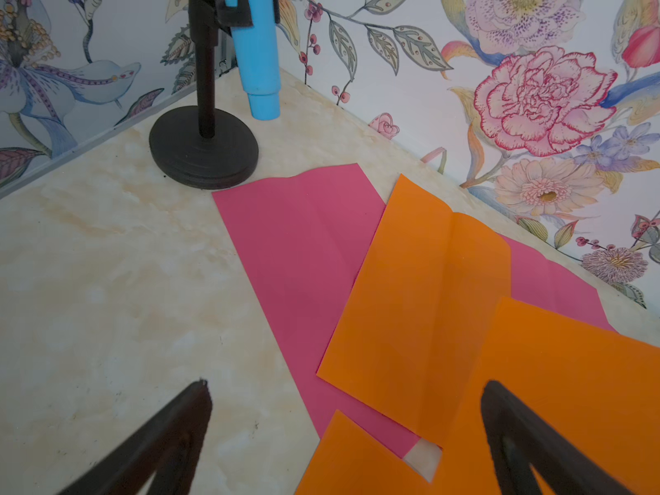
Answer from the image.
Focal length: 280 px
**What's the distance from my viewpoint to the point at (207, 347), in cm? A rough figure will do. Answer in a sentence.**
Relative to the camera, the point at (207, 347) sits at a depth of 23 cm.

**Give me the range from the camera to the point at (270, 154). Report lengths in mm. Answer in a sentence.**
Along the camera's viewing axis, the point at (270, 154) is 361 mm out.

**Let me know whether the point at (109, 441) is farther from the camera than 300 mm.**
no

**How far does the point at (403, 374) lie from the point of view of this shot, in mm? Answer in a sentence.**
Relative to the camera, the point at (403, 374) sits at a depth of 271 mm.

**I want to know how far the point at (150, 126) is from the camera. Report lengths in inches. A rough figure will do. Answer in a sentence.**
The camera sees the point at (150, 126) at a depth of 13 in.

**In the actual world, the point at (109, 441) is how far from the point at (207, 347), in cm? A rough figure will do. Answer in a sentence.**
The distance from the point at (109, 441) to the point at (207, 347) is 7 cm.

